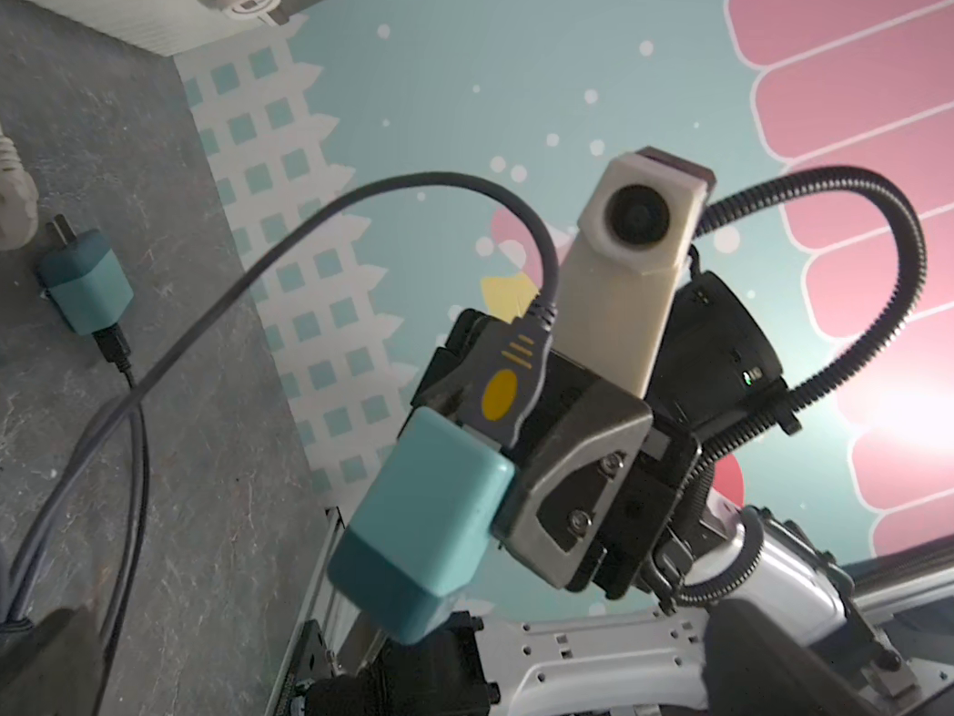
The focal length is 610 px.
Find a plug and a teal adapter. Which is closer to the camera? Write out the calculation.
Plug: pixel (85, 281), depth ≈ 33.9 cm
Teal adapter: pixel (412, 547), depth ≈ 14.1 cm
Depths: 14.1 < 33.9
Closer: teal adapter
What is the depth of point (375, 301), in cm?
75.2
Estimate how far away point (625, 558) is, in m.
0.231
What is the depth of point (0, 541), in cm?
24.6
